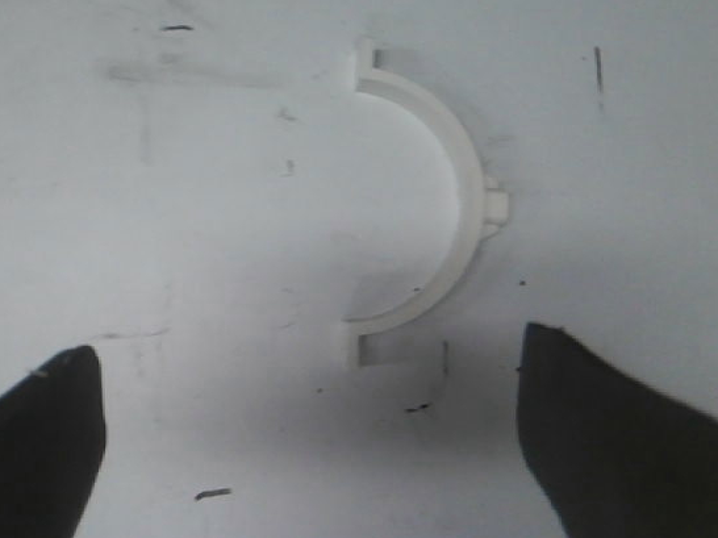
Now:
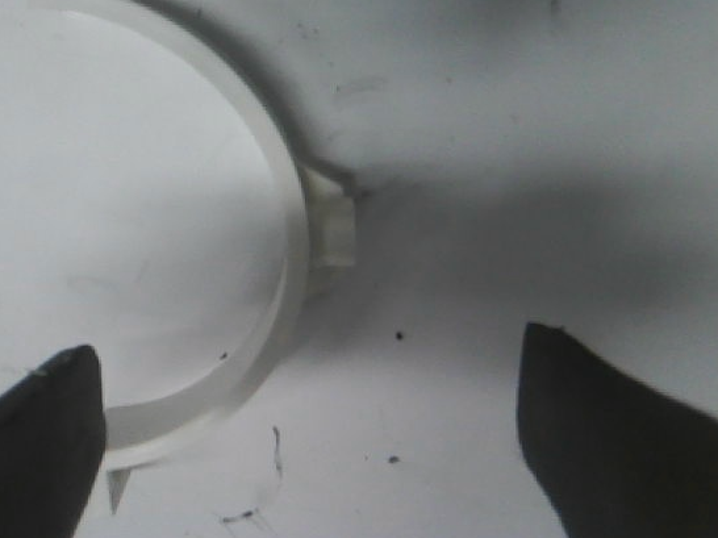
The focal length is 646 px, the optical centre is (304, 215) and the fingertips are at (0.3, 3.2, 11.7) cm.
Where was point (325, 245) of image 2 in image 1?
[490, 213]
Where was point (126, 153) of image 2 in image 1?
[377, 166]
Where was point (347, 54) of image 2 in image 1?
[494, 122]
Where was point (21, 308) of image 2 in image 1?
[302, 251]
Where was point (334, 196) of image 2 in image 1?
[495, 188]
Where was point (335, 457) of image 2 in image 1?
[482, 365]
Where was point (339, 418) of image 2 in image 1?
[485, 337]
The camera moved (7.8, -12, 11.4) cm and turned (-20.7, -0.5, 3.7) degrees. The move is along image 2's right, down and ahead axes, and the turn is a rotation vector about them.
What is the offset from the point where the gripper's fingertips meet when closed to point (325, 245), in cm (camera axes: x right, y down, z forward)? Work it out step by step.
In image 1: (490, 213)
Lens distortion: small
Without the rotation = (490, 213) rotated by (20.7, 0.5, -3.7) degrees = (502, -45)
Disparity in y = -45 - 245 = -290 px
Pixels from centre = -45 - 215 = -260 px
Depth = (focal length · move down - pixels from centre · move ahead) / disparity = (646 · (-12) - (-260) · 11.4) / (-290) = (-7752 - (-2964)) / (-290) = -4788 / (-290) = 16.5 cm
Right of the camera = (x - centre x) · depth / focal length = (325 - 304) · 16.5 / 646 = 0.5 cm
Down from the camera = (y - centre y) · depth / focal length = (245 - 215) · 16.5 / 646 = 0.8 cm
From the fingertips = (right, down, depth) - fingertips = (0.5, 0.8, 16.5) - (0.3, 3.2, 11.7) = (0.2, -2.4, 4.8) cm
Between the fingers? no
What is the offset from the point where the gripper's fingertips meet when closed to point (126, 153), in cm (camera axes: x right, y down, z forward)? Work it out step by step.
In image 1: (377, 166)
Lens distortion: small
Without the rotation = (377, 166) rotated by (20.7, 0.5, -3.7) degrees = (379, -92)
Disparity in x = 379 - 126 = 253 px
Pixels from centre = 379 - 304 = 75 px
Depth = (focal length · move right - pixels from centre · move ahead) / disparity = (646 · 7.8 - 75 · 11.4) / 253 = (5038.8 - 855) / 253 = 4183.8 / 253 = 16.5 cm
Right of the camera = (x - centre x) · depth / focal length = (126 - 304) · 16.5 / 646 = -4.5 cm
Down from the camera = (y - centre y) · depth / focal length = (153 - 215) · 16.5 / 646 = -1.6 cm
From the fingertips = (right, down, depth) - fingertips = (-4.5, -1.6, 16.5) - (0.3, 3.2, 11.7) = (-4.8, -4.8, 4.8) cm
Between the fingers? no
